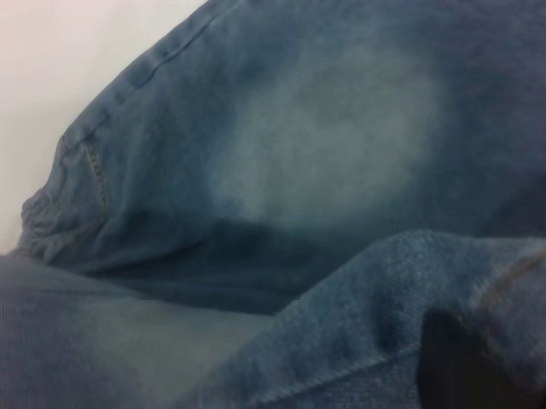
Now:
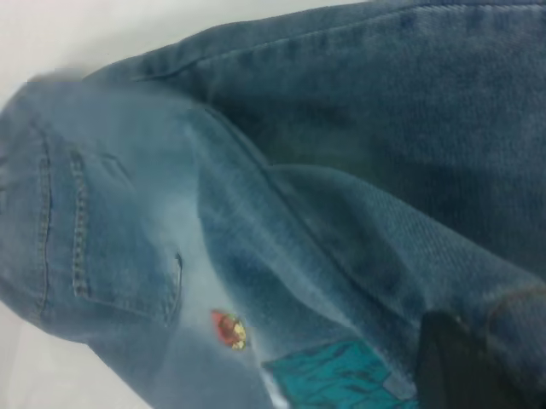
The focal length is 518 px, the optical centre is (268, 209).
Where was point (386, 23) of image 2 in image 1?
out of view
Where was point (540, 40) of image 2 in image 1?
out of view
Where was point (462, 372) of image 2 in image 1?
on the gripper
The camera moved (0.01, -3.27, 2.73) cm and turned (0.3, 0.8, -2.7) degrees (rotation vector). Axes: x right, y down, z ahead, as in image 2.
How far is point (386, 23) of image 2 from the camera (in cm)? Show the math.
Same point in image 1: out of view, so can't triangulate
Depth ≈ 26.1 cm
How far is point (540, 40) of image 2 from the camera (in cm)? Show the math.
Same point in image 1: out of view, so can't triangulate
Depth ≈ 22.8 cm
